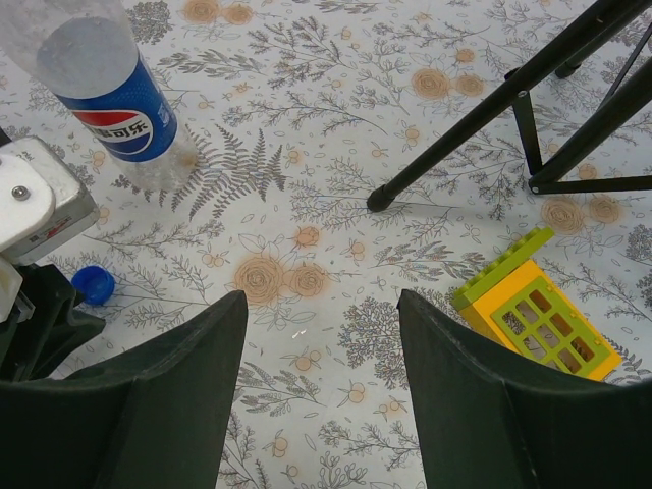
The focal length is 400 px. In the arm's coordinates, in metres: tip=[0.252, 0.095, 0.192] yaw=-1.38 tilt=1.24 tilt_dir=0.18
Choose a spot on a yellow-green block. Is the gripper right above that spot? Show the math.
Yellow-green block: pixel (524, 249)
Where the gripper would land: (322, 354)
Error right in the image ≈ 0.160 m
Error up in the image ≈ 0.078 m
Image right, in the arm's axes = (cos(yaw), sin(yaw)) = (cos(-1.38), sin(-1.38)) = (0.190, -0.982)
Image up, in the arm's axes = (-sin(yaw), cos(yaw)) = (0.982, 0.190)
Move = error right × image right + error up × image up = 0.160 × (0.190, -0.982) + 0.078 × (0.982, 0.190) = (0.107, -0.142) m
Goal = tip + move = (0.252, 0.095) + (0.107, -0.142) = (0.359, -0.047) m
Length of the move = √(0.107² + (-0.142)²) = 0.178 m
Lined up (within 0.02 m)? 0.178 ≥ 0.02, so no
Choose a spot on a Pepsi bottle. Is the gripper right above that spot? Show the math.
Pepsi bottle: pixel (75, 45)
Where the gripper would land: (322, 354)
Error right in the image ≈ -0.128 m
Error up in the image ≈ 0.136 m
Image right, in the arm's axes = (cos(yaw), sin(yaw)) = (cos(-1.38), sin(-1.38)) = (0.190, -0.982)
Image up, in the arm's axes = (-sin(yaw), cos(yaw)) = (0.982, 0.190)
Move = error right × image right + error up × image up = -0.128 × (0.190, -0.982) + 0.136 × (0.982, 0.190) = (0.109, 0.152) m
Goal = tip + move = (0.252, 0.095) + (0.109, 0.152) = (0.361, 0.247) m
Length of the move = √(0.109² + 0.152²) = 0.187 m
Lined up (within 0.02 m)? 0.187 ≥ 0.02, so no
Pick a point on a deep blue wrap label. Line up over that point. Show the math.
Deep blue wrap label: pixel (132, 119)
Where the gripper would land: (322, 354)
Error right in the image ≈ -0.125 m
Error up in the image ≈ 0.137 m
Image right, in the arm's axes = (cos(yaw), sin(yaw)) = (cos(-1.38), sin(-1.38)) = (0.190, -0.982)
Image up, in the arm's axes = (-sin(yaw), cos(yaw)) = (0.982, 0.190)
Move = error right × image right + error up × image up = -0.125 × (0.190, -0.982) + 0.137 × (0.982, 0.190) = (0.111, 0.149) m
Goal = tip + move = (0.252, 0.095) + (0.111, 0.149) = (0.363, 0.244) m
Length of the move = √(0.111² + 0.149²) = 0.186 m
Lined up before the move (within 0.02 m)? 0.186 ≥ 0.02, so no
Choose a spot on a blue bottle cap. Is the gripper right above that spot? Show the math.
Blue bottle cap: pixel (92, 280)
Where the gripper would land: (322, 354)
Error right in the image ≈ -0.183 m
Error up in the image ≈ 0.054 m
Image right, in the arm's axes = (cos(yaw), sin(yaw)) = (cos(-1.38), sin(-1.38)) = (0.190, -0.982)
Image up, in the arm's axes = (-sin(yaw), cos(yaw)) = (0.982, 0.190)
Move = error right × image right + error up × image up = -0.183 × (0.190, -0.982) + 0.054 × (0.982, 0.190) = (0.018, 0.190) m
Goal = tip + move = (0.252, 0.095) + (0.018, 0.190) = (0.270, 0.285) m
Length of the move = √(0.018² + 0.190²) = 0.191 m
Lined up (within 0.02 m)? 0.191 ≥ 0.02, so no
